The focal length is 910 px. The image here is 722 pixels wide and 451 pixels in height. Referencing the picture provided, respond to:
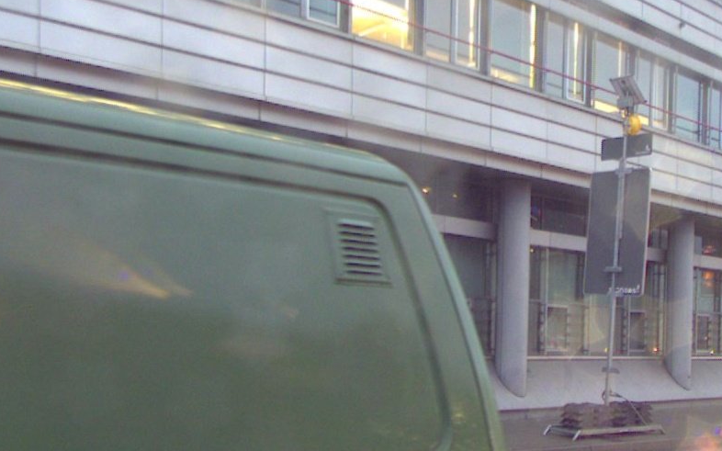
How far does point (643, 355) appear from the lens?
66.2 ft

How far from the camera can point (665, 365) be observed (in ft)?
67.3

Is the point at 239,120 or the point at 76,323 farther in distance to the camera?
the point at 239,120

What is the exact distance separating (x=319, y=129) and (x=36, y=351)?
2.59 feet

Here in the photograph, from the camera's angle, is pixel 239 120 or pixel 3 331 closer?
pixel 3 331

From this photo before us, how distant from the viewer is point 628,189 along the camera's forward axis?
48.7 ft

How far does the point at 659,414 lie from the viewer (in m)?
17.4

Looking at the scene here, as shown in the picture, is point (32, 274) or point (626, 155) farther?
point (626, 155)

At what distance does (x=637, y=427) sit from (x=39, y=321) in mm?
14419

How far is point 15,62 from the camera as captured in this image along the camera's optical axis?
149 cm

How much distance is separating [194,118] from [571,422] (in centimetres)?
1332

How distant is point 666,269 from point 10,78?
21.4 meters

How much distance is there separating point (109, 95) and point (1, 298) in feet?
1.52

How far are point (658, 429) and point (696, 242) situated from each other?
23.1 ft

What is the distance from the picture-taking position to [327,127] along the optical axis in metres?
1.86

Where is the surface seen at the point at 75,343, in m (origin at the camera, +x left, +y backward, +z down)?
(0.43, -1.40, 0.17)

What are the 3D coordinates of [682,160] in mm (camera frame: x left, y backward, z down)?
(-6960, -19612, -1352)

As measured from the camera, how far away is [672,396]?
1951cm

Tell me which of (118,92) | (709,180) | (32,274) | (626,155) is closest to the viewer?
(32,274)

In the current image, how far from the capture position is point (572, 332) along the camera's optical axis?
18940mm

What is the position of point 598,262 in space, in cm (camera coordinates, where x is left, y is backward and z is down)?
(-402, -1517, 59)

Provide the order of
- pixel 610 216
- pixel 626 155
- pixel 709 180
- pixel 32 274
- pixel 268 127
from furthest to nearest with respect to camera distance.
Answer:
pixel 709 180 → pixel 626 155 → pixel 610 216 → pixel 268 127 → pixel 32 274

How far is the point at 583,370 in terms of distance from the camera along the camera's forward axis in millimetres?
18405
